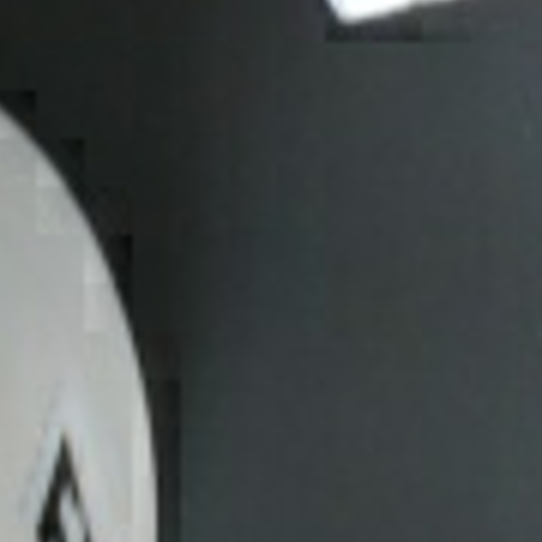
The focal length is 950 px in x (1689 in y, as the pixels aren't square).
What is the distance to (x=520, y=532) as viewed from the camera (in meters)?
0.175

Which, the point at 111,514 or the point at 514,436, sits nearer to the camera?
the point at 111,514

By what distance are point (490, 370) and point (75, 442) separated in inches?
3.25

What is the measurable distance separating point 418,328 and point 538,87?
0.029 m

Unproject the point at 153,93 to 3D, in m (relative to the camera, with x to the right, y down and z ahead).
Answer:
(-0.019, -0.016, 0.157)

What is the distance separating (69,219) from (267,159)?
0.114 ft

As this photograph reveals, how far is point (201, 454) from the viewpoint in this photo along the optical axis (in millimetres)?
164

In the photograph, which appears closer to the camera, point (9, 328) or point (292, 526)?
point (9, 328)

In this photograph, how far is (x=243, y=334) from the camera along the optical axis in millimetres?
163

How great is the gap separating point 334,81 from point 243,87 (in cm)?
1.5

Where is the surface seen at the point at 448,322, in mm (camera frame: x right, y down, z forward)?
(30, 5, 169)

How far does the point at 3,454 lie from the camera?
99 mm

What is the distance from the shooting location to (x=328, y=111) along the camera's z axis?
16.2 cm

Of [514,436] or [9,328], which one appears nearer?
[9,328]

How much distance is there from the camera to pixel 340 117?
0.163 m

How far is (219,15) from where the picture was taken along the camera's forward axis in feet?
0.517

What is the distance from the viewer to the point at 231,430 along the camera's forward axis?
16.4 cm

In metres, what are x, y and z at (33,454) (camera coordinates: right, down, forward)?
(-0.027, 0.012, 0.105)

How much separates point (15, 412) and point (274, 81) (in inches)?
2.68

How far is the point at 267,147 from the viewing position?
161mm

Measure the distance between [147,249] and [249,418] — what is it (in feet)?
0.080
